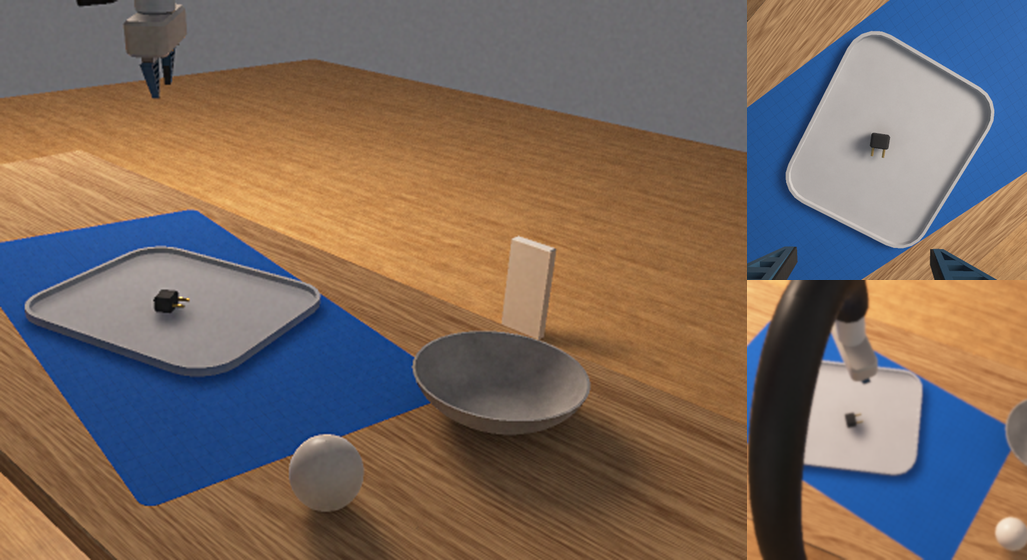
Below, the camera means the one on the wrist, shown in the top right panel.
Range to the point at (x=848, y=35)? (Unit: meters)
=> 0.355m, roughly.
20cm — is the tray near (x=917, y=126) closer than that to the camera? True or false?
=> False.
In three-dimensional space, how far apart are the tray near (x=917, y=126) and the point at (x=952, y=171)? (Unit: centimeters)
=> About 10.1cm.
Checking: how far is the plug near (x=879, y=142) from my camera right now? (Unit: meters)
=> It's roughly 0.357m from the lens.
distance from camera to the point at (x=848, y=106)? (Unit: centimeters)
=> The depth is 36.8cm.
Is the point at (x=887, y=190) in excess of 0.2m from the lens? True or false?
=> True.
